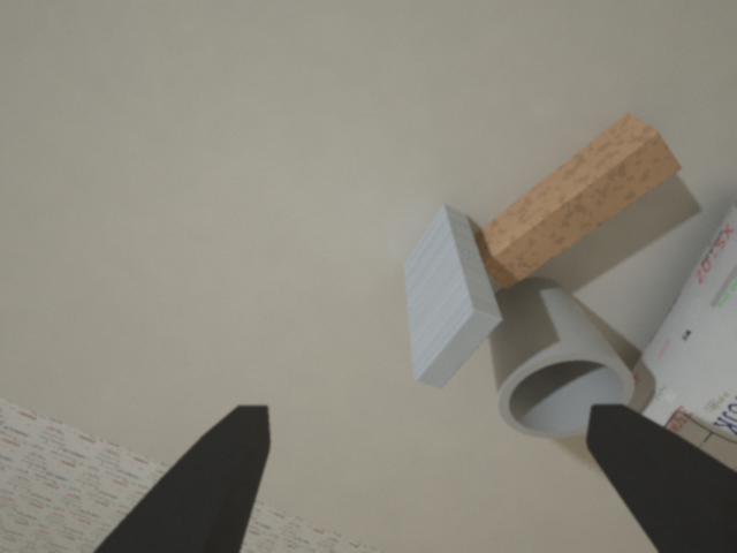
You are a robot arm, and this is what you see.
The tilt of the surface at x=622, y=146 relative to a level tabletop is 90 deg.
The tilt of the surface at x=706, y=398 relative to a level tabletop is 56 deg.
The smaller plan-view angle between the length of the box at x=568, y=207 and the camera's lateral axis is 46 deg.
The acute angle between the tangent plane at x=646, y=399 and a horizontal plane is 86 deg.
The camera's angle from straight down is 35 deg.
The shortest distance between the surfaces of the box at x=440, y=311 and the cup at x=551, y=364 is 0.03 meters.
